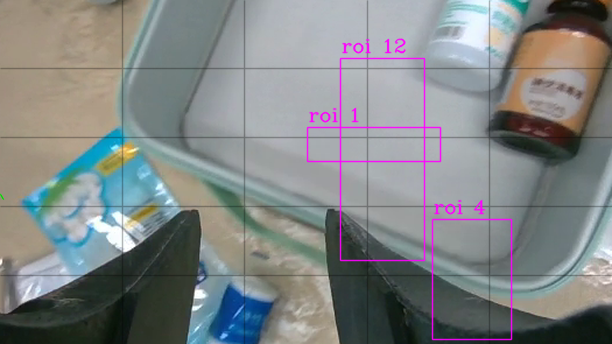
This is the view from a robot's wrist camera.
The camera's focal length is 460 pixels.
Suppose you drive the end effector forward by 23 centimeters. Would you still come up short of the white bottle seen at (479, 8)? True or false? False
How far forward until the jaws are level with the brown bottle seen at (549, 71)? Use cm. 10.6 centimeters
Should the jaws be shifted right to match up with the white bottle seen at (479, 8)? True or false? True
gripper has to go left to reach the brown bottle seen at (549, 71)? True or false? False
